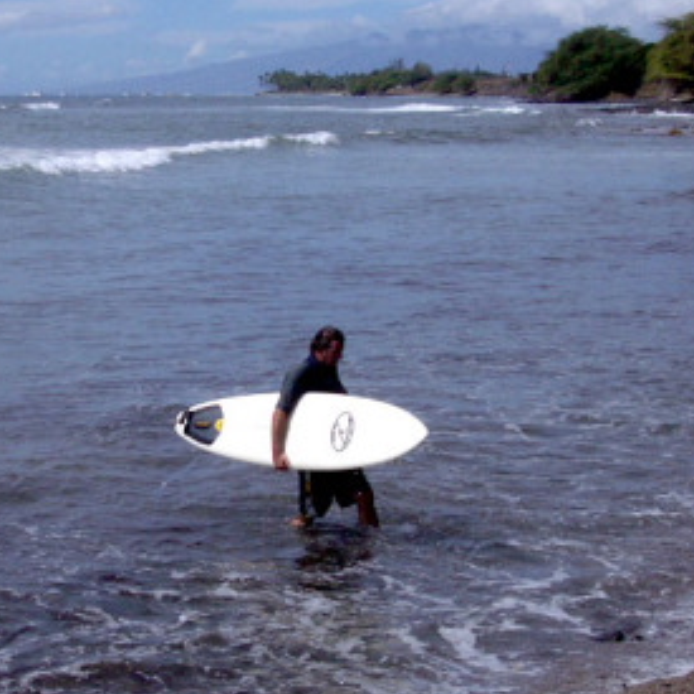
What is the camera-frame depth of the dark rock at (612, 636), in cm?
652.3
